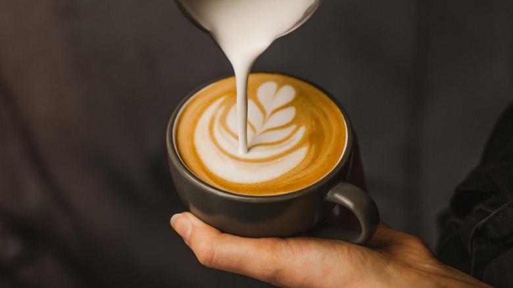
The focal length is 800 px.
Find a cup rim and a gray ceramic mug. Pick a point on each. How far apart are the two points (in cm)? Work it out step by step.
Cup rim: at (252, 197), depth ≈ 41.9 cm
Gray ceramic mug: at (277, 206), depth ≈ 42.0 cm
Gap across the image ≈ 1.4 cm
Depth gap = 42.0 − 41.9 = 0.1 cm
Distance = √(gap across the image² + depth gap²) = √(1.4² + 0.1²) = 1.4 cm
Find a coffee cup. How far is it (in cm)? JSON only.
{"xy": [271, 162], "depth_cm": 45.4}
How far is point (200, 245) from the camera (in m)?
0.447
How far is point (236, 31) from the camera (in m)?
0.443
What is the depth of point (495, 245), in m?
0.469
